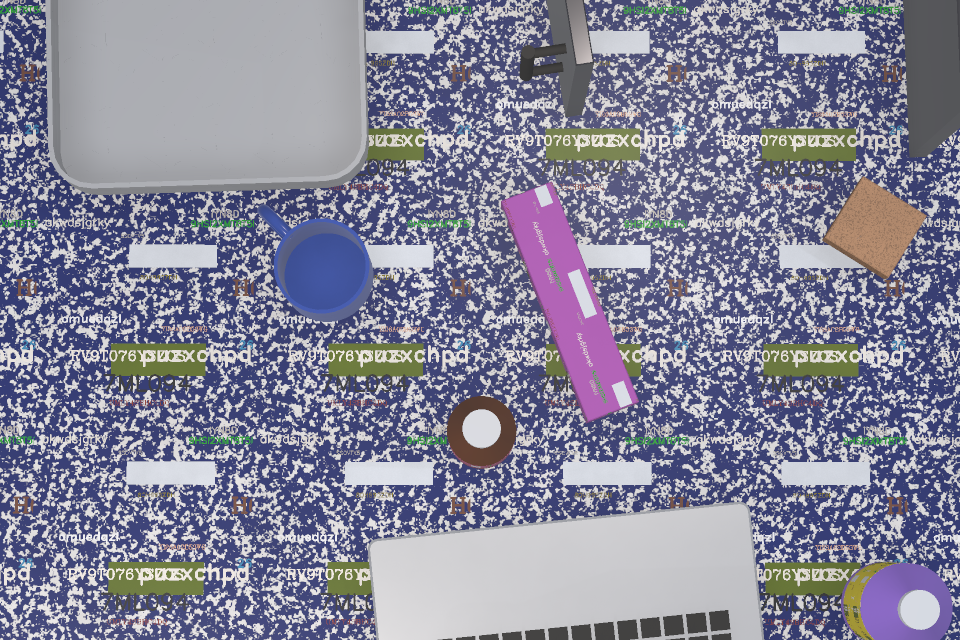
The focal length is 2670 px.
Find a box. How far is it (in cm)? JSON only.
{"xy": [569, 302], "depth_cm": 219.0}
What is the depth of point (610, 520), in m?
2.202
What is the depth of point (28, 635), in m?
2.206
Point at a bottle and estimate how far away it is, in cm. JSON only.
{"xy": [481, 432], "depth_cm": 208.2}
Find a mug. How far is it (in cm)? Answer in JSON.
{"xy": [320, 267], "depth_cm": 222.7}
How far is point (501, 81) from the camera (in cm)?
224.4
